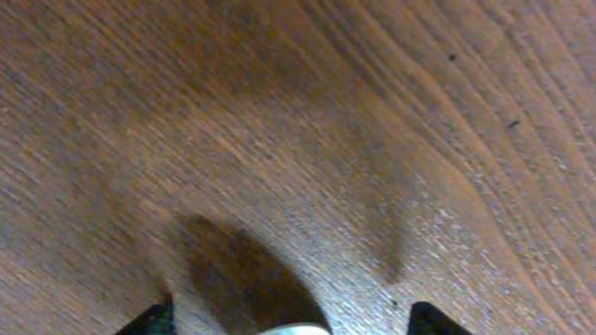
What's the camera's distance to pixel (339, 301), in centimetres? -> 10.3 centimetres.
What's the camera's distance to pixel (81, 36), in centimetres? -> 8.0 centimetres.
What's the camera's distance to pixel (324, 329), in centimetres? -> 10.2 centimetres.
What's the camera's distance to pixel (237, 138), in centimetres? -> 8.9 centimetres.
What's the camera's distance to pixel (254, 3), in centimetres? -> 8.3 centimetres.
What's the camera's distance to pixel (398, 301), in centimetres? -> 10.5 centimetres.
